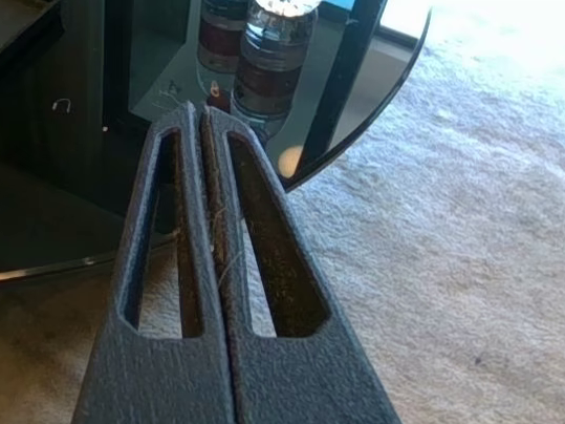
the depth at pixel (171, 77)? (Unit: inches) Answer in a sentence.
Measured from the camera, pixel (171, 77) is 20.9 inches away.

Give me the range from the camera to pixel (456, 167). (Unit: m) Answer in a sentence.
The depth of pixel (456, 167) is 1.139 meters.

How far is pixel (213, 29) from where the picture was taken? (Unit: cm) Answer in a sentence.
Relative to the camera, pixel (213, 29) sits at a depth of 57.9 centimeters.

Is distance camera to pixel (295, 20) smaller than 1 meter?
yep

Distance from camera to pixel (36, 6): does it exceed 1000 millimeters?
nope

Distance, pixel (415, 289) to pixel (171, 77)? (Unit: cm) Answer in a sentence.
Measured point to point, pixel (415, 289) and pixel (171, 77) are 56.1 centimeters apart.

